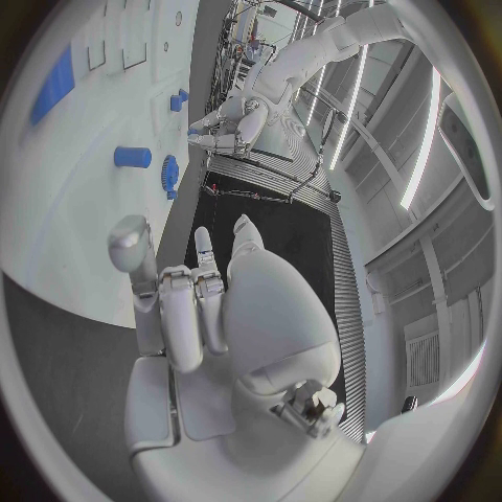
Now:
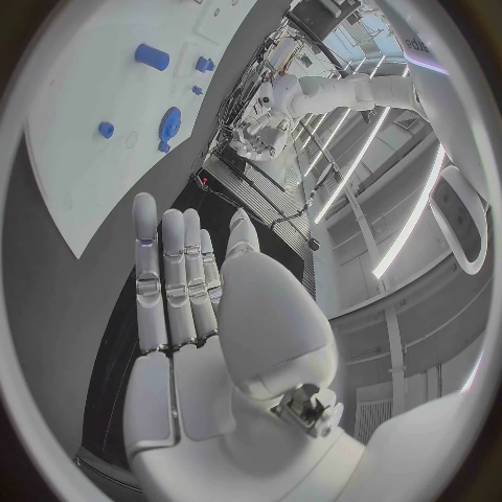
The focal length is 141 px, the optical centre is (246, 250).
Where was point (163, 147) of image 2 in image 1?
[171, 195]
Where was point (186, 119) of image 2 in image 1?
[181, 157]
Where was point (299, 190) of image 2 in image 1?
[306, 142]
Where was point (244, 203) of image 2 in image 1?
[257, 186]
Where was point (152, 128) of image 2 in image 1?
[156, 194]
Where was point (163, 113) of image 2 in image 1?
[160, 174]
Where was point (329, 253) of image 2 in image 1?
[353, 195]
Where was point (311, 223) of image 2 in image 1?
[327, 174]
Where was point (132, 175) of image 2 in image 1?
[155, 240]
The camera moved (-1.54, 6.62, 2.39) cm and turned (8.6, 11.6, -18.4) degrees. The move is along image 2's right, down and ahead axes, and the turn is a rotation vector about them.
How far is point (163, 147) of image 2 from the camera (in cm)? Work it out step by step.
In image 1: (171, 195)
Lens distortion: too large to triangulate
Depth: about 24.6 cm
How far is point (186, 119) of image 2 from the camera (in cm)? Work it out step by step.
In image 1: (181, 157)
Lens distortion: too large to triangulate
Depth: about 29.0 cm
